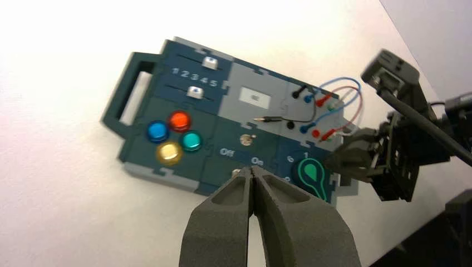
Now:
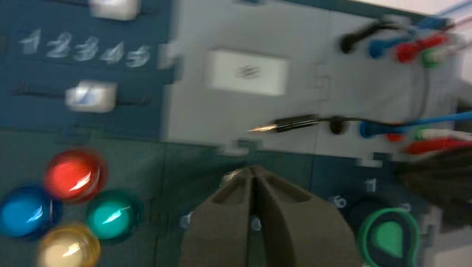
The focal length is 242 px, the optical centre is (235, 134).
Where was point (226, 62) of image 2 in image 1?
[247, 92]
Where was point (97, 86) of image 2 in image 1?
[199, 89]
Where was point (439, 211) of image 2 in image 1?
[338, 175]
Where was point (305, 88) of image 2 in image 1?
[277, 108]
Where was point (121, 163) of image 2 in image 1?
[199, 120]
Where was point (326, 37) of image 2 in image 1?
[287, 91]
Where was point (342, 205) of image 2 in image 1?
[291, 161]
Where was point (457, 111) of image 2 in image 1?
[343, 131]
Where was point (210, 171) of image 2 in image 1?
[235, 132]
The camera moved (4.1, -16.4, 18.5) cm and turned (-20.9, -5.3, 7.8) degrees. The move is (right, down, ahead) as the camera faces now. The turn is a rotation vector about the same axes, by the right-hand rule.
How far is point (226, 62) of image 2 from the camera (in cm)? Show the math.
In image 1: (247, 92)
Lens distortion: small
Without the rotation = (247, 92) rotated by (20.9, 5.3, -7.8) degrees = (260, -14)
Parallax in y = -14 - 62 = -76 px
Pixels from centre = -14 - 134 = -148 px
Depth = (focal length * move down - pixels from centre * move ahead) / parallax = (242 * (-16.4) - (-148) * 18.5) / (-76) = (-3968.8 - (-2738)) / (-76) = -1230.8 / (-76) = 16.2 cm
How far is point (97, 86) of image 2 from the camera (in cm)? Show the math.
In image 1: (199, 89)
Lens distortion: small
Without the rotation = (199, 89) rotated by (20.9, 5.3, -7.8) degrees = (205, -8)
Parallax in x = 205 - 97 = 108 px
Pixels from centre = 205 - 235 = -30 px
Depth = (focal length * move right - pixels from centre * move ahead) / parallax = (242 * 4.1 - (-30) * 18.5) / 108 = (992.2 - (-555)) / 108 = 1547.2 / 108 = 14.3 cm
